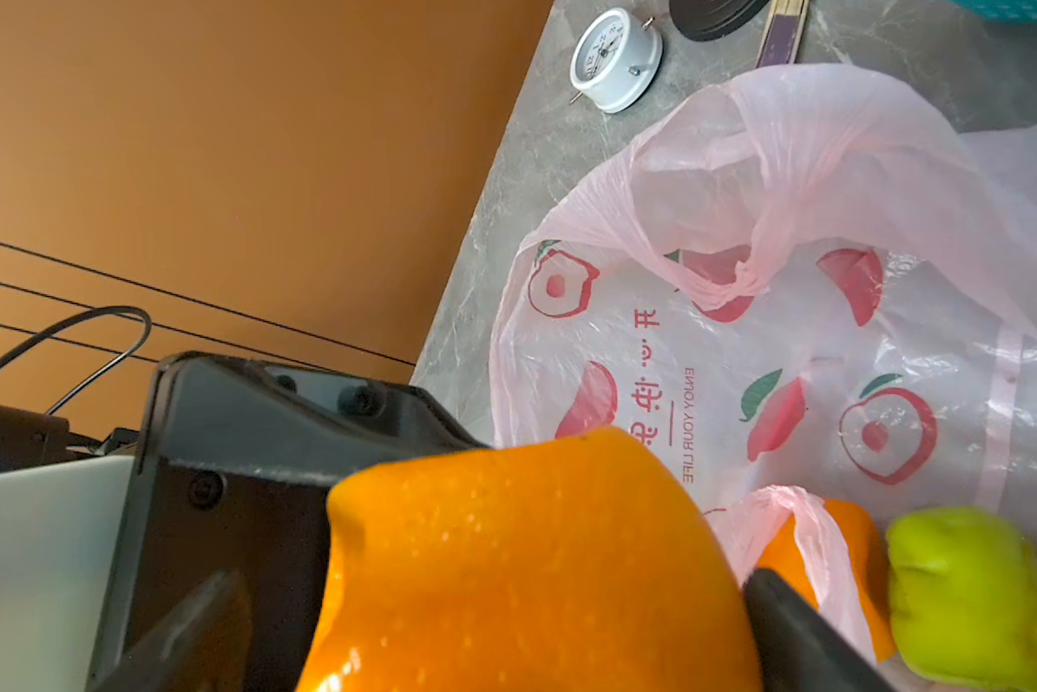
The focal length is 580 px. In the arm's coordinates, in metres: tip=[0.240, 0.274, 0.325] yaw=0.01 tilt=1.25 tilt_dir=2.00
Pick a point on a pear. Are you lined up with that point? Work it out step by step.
Pear: at (983, 609)
Going straight down, the gripper lands at: (982, 638)
Gap right in the image ≈ 0.004 m
Gap up in the image ≈ 0.009 m
Image right, in the arm's axes = (cos(yaw), sin(yaw)) = (cos(0.01), sin(0.01)) = (1.000, 0.010)
Image up, in the arm's axes = (-sin(yaw), cos(yaw)) = (-0.010, 1.000)
Move = gap right × image right + gap up × image up = 0.004 × (1.000, 0.010) + 0.009 × (-0.010, 1.000) = (0.004, 0.009) m
Target = tip + move = (0.240, 0.274) + (0.004, 0.009) = (0.244, 0.283) m
Distance to move = √(0.004² + 0.009²) = 0.010 m
Lined up (within 0.02 m)? 0.010 < 0.02, so yes
